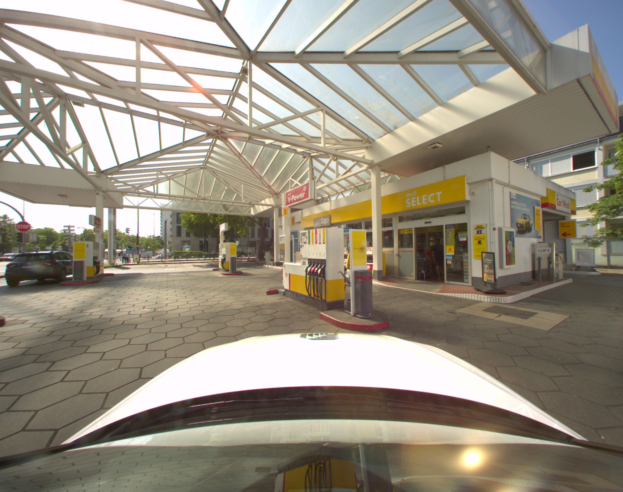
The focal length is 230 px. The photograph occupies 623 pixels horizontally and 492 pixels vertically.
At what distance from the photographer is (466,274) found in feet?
25.9

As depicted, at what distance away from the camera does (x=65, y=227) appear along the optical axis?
2340 cm

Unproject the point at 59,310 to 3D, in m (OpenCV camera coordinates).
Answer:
(-6.74, 1.69, 6.12)

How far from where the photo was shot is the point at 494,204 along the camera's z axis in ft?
24.0

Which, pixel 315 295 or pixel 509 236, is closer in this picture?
pixel 315 295

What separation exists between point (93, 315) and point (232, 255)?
8638mm

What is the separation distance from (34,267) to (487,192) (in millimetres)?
18591

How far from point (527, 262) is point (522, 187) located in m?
2.90

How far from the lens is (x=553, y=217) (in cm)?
1324

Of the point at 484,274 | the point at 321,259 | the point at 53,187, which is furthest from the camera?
the point at 53,187

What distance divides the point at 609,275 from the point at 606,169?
11.3 m

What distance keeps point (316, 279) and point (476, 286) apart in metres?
5.47

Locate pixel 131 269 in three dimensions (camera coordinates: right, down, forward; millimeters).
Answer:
(-15666, 2084, 19796)

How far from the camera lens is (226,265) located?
1470 cm

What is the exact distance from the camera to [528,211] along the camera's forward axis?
921cm

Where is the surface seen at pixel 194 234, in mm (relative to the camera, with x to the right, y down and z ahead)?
(-32612, -2623, 62728)

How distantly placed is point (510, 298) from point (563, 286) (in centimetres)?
427

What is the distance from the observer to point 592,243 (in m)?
15.9

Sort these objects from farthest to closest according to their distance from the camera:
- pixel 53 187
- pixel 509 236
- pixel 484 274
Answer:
pixel 53 187
pixel 509 236
pixel 484 274

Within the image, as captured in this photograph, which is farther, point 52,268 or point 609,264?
point 609,264

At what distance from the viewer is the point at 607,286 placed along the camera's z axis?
834 centimetres

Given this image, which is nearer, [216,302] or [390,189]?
[216,302]

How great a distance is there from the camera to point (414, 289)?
27.3 ft
